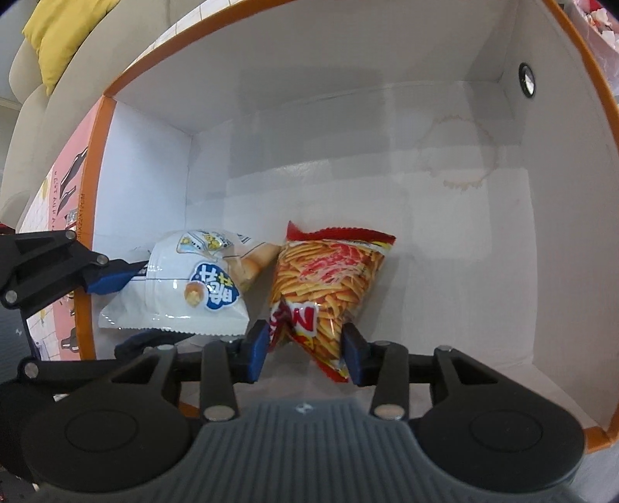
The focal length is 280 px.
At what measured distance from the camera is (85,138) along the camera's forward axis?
39.5cm

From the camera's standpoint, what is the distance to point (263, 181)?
0.751 ft

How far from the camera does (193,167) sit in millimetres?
259

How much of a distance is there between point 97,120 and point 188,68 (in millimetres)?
84

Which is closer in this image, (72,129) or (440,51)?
(440,51)

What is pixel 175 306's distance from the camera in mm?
142

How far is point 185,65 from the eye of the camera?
149 millimetres

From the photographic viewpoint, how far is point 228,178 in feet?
0.797

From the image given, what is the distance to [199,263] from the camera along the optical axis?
0.496 feet

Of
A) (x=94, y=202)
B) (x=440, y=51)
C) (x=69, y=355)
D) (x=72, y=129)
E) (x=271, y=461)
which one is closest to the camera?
(x=271, y=461)

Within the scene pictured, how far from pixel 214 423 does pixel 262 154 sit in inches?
8.55

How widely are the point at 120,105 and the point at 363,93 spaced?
0.194m

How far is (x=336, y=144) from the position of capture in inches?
8.09

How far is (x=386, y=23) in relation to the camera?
0.119 meters

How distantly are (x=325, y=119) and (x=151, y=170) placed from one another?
0.502 feet

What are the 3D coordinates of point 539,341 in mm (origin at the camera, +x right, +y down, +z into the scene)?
(153, 52, 139)

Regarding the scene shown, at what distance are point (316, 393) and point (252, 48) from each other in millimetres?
245

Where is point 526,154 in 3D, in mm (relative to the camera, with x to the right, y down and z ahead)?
(148, -72, 142)

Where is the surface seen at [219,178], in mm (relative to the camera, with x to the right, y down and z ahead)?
(-77, -74, 247)

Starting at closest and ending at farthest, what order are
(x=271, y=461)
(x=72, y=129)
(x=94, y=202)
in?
(x=271, y=461) → (x=94, y=202) → (x=72, y=129)

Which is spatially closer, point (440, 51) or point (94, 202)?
point (440, 51)

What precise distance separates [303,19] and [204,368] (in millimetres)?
173

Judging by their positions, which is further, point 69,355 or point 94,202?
point 69,355
